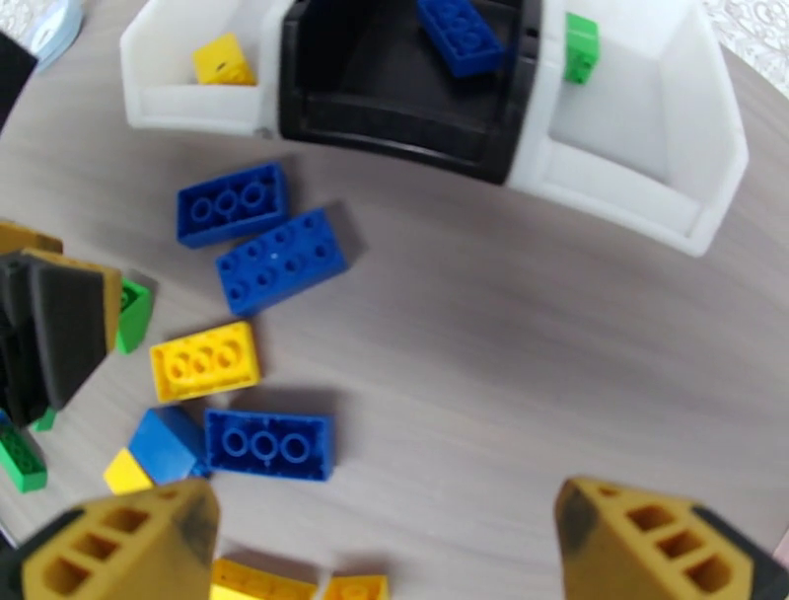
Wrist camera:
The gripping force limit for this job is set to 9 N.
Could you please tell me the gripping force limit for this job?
The gripping force limit is 9 N.
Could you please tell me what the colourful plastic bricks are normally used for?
They are normally used for building things by clicking them together.
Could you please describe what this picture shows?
Blue, yellow and green toy bricks lie on a greyish surface and in white and black containers, with yellow and black gripper parts at the edges of the view.
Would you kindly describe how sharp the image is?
Slightly soft and blurry.
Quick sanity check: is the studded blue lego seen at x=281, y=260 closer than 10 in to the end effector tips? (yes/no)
yes
